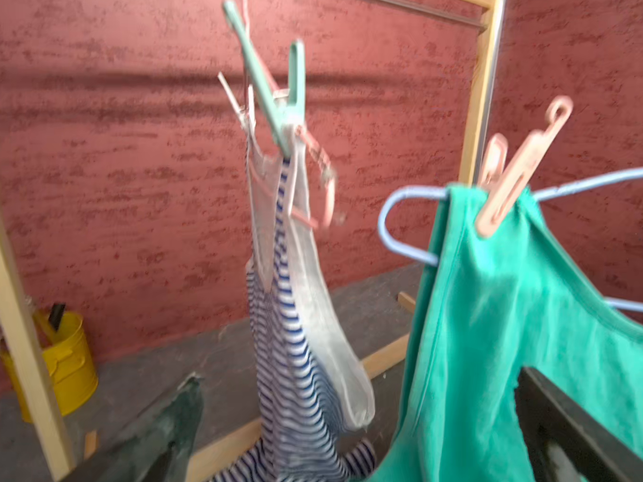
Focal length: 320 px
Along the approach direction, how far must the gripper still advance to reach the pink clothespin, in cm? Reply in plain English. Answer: In the gripper's forward direction, the gap from the tips to the pink clothespin measures 9.2 centimetres.
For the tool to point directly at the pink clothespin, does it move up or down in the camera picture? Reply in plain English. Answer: From the wrist cam's viewpoint, getting the tool on the pink clothespin means going up.
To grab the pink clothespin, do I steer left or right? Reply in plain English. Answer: In this image, the pink clothespin sits on the gripper's right.
